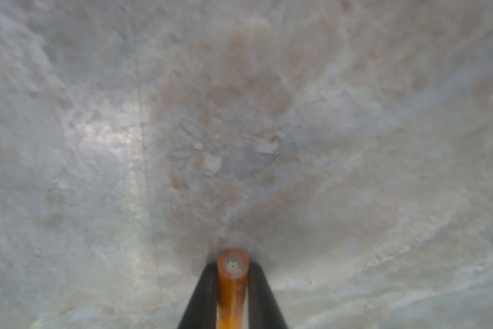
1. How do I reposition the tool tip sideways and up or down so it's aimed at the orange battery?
Just 1mm right and 10mm up.
